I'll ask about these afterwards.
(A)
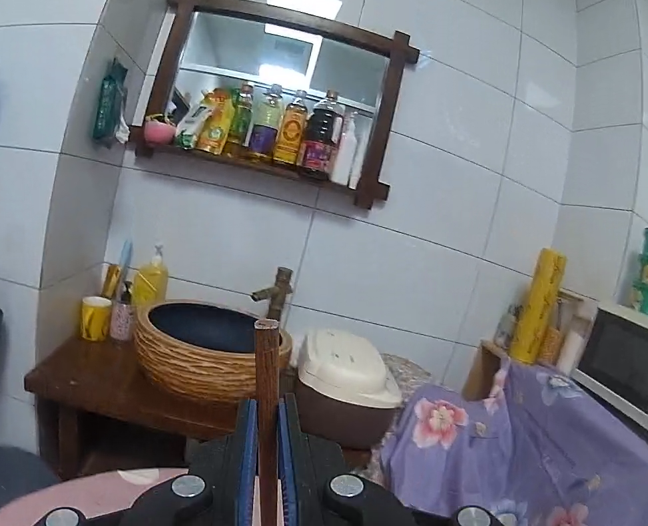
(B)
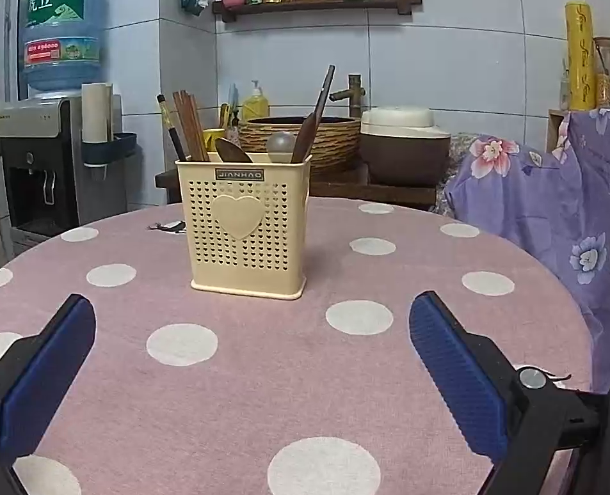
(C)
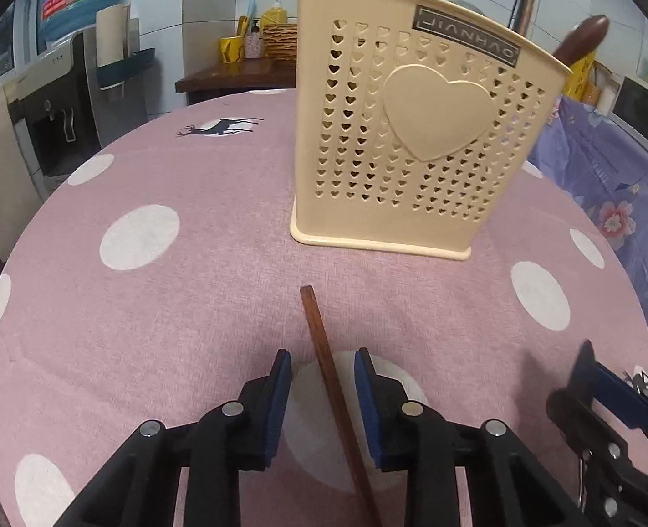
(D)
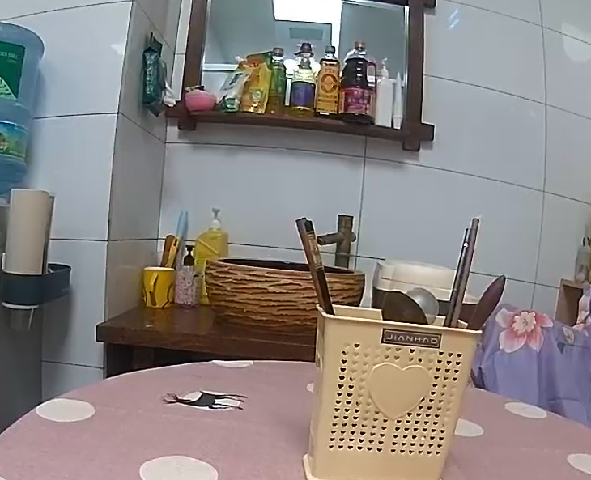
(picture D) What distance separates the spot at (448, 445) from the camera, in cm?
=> Roughly 42cm
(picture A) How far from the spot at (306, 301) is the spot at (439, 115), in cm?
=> Roughly 74cm
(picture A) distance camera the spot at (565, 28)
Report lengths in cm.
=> Roughly 126cm
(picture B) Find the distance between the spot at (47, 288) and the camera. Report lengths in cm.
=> Roughly 43cm
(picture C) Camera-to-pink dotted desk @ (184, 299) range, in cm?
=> Roughly 14cm
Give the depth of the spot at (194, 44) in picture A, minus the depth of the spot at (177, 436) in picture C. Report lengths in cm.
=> 102cm
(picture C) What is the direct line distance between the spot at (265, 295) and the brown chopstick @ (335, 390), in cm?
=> Roughly 7cm
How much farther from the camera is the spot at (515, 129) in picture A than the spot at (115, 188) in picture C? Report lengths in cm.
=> 107cm
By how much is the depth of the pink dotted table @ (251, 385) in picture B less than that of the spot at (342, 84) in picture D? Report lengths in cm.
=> 107cm
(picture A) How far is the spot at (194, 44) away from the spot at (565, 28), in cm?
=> Roughly 144cm
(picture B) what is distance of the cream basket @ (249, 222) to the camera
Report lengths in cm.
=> Roughly 42cm
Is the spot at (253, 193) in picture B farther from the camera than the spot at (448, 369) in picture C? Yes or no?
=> Yes
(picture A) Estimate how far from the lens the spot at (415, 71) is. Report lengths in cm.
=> Roughly 120cm
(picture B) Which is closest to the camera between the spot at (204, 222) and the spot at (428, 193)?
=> The spot at (204, 222)
